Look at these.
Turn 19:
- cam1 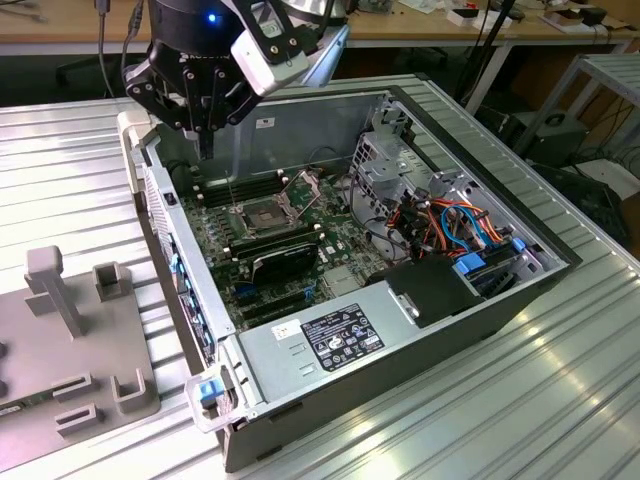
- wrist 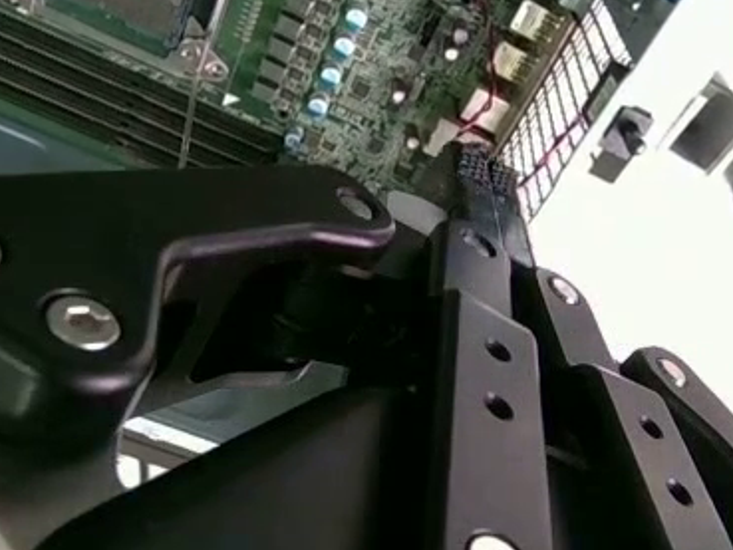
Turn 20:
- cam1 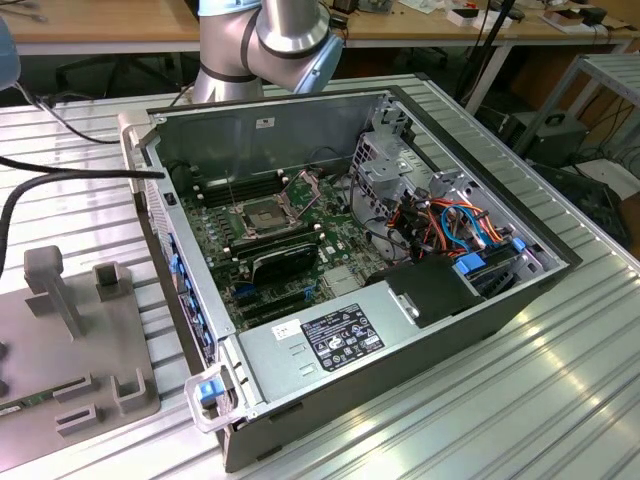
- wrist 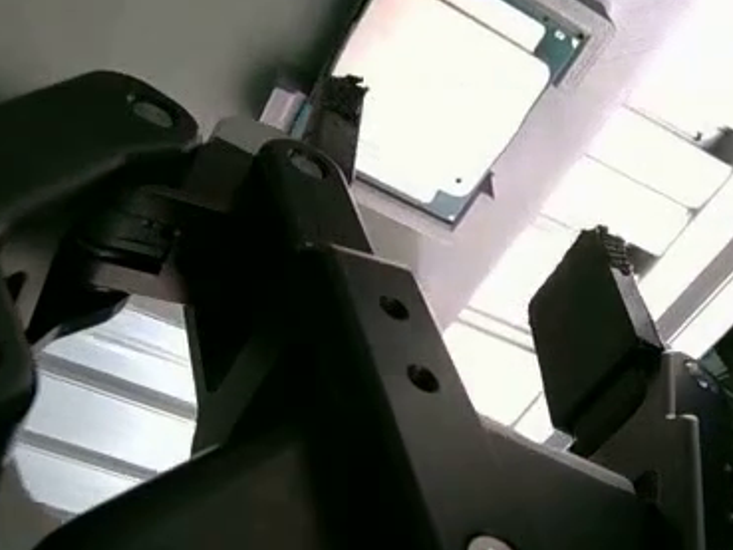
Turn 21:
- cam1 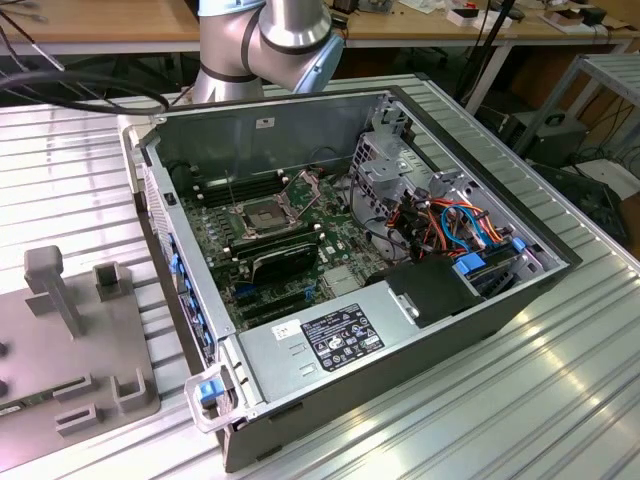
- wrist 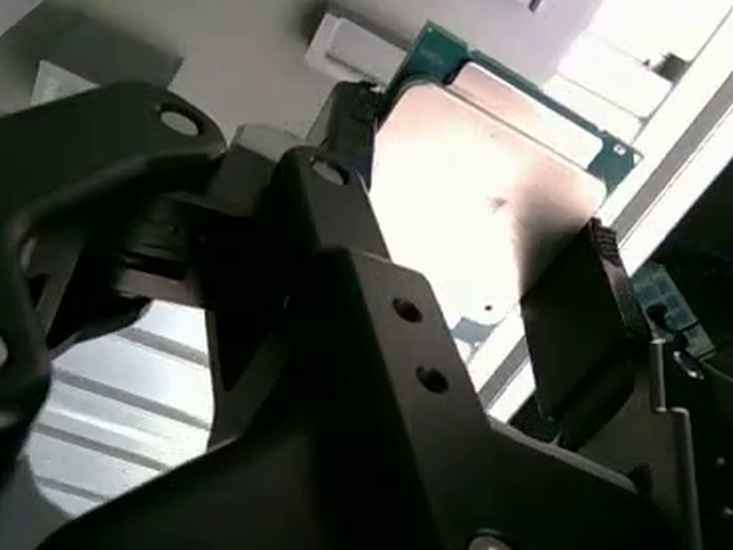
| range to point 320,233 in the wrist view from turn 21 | 9.9 cm |
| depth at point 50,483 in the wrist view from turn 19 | 7.3 cm |
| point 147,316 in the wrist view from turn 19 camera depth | 8.1 cm |
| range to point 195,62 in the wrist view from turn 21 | 26.7 cm |
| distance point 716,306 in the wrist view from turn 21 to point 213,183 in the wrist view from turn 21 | 135.2 cm |
